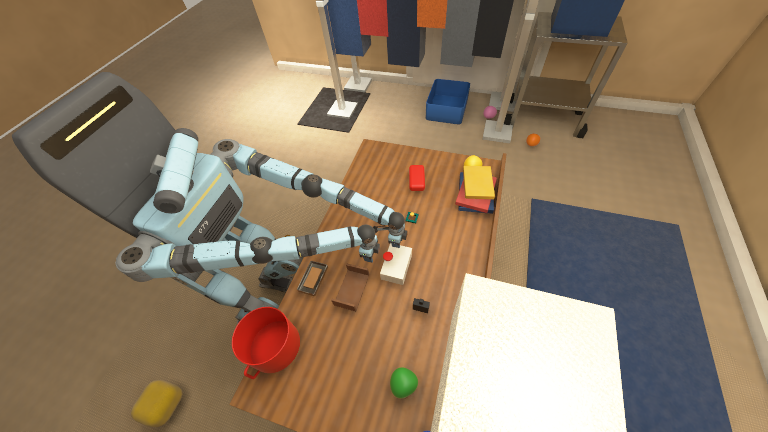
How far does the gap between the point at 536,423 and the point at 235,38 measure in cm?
571.9

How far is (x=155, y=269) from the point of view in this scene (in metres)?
1.111

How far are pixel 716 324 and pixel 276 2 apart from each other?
4709 mm

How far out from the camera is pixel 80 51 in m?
4.238

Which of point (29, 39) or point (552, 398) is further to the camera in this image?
point (29, 39)

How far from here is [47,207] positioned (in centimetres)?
297.3

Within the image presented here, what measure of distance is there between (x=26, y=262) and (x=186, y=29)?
411.7 centimetres

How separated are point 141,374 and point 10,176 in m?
2.918

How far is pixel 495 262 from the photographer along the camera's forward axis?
235.1cm

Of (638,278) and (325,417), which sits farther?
(638,278)

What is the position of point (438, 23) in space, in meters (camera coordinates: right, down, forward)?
(0.442, -1.562, 2.605)

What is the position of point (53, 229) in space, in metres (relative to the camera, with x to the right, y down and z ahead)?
(-2.895, 0.118, 2.812)

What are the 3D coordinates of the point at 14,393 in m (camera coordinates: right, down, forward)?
(-2.341, 1.125, 2.034)

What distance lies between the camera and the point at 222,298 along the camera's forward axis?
1.599 meters

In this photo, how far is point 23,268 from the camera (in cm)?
259.1

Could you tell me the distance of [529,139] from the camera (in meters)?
2.971

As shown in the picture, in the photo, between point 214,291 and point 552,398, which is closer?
point 552,398

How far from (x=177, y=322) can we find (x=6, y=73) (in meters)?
3.934

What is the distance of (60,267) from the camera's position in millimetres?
2573

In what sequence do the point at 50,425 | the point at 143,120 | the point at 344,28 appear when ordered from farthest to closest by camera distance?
1. the point at 344,28
2. the point at 50,425
3. the point at 143,120

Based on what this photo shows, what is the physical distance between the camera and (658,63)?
2.927 meters

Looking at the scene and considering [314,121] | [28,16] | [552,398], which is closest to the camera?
[552,398]

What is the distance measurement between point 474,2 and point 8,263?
4258 millimetres
